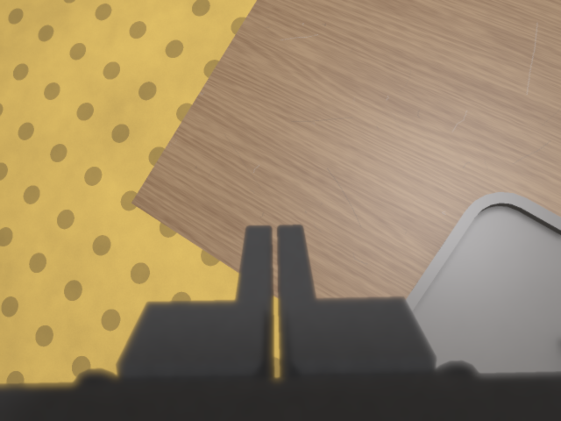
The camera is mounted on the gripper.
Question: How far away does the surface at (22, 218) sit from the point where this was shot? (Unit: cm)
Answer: Roughly 41.2 cm

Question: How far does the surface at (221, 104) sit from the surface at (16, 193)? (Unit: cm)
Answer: Roughly 19.6 cm

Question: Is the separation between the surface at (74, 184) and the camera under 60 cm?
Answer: Yes

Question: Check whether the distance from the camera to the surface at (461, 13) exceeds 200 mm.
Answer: Yes

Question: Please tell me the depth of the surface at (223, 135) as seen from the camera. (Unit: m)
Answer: Roughly 0.382 m

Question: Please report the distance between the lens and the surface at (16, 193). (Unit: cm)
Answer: Roughly 41.8 cm

